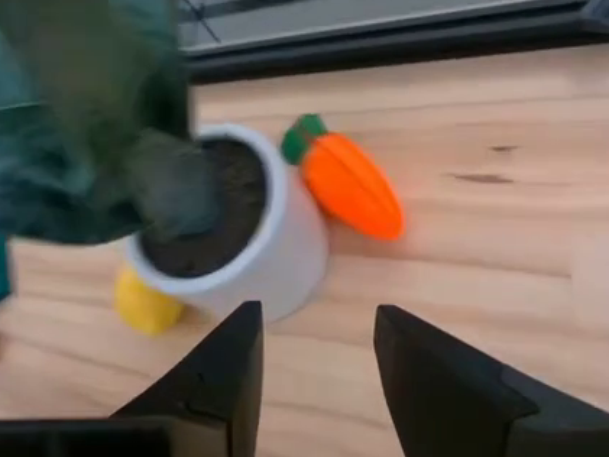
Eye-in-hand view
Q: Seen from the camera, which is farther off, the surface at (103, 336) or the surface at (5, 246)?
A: surface at (5, 246)
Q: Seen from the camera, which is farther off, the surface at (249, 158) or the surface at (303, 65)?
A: surface at (303, 65)
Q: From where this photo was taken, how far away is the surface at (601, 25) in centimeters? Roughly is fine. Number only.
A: 26
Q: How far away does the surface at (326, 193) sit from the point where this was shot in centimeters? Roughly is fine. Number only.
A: 26
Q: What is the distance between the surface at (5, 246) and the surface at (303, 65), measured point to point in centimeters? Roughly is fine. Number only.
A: 30
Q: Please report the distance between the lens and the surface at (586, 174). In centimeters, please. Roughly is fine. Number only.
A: 25
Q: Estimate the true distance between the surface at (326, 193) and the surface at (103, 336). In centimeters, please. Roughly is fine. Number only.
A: 19
